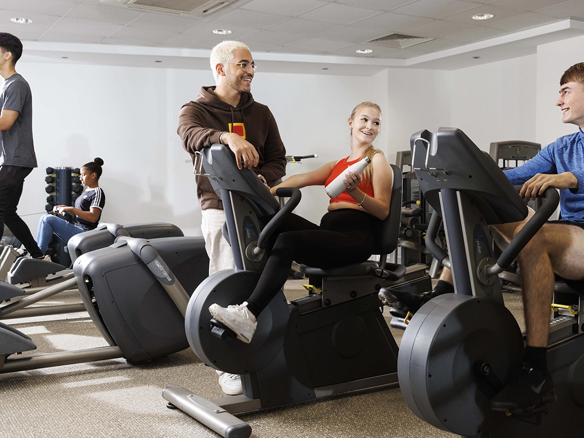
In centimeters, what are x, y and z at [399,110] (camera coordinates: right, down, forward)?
(153, -155, 823)

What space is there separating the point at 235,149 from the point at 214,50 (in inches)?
28.3

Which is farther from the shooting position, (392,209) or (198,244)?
(198,244)

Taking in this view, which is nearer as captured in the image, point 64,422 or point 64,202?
point 64,422

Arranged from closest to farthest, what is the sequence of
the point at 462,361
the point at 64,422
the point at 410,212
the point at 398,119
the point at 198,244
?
1. the point at 462,361
2. the point at 64,422
3. the point at 198,244
4. the point at 410,212
5. the point at 398,119

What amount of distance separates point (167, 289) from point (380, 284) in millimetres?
1020

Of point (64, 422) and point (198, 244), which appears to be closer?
point (64, 422)

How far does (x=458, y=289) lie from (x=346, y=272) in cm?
73

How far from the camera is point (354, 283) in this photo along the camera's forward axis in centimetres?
249

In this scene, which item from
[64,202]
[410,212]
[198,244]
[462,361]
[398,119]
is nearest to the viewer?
[462,361]

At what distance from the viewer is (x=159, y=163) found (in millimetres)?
7858

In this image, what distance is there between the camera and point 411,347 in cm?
162

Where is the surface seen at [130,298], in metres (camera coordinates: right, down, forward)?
(-0.77, 0.38, 2.77)

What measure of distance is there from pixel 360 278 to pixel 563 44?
5.41 m

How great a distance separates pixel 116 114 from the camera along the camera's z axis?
762 centimetres

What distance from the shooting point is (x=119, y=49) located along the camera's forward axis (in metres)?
6.99

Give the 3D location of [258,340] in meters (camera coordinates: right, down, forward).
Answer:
(-0.13, 0.47, 2.23)

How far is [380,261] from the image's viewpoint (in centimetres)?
253

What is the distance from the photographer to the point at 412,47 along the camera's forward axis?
24.2 feet

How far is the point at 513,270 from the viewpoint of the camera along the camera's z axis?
8.15 feet

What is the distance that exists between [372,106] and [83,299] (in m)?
1.67

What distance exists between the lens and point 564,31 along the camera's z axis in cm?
620

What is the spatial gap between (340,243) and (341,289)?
0.87 ft
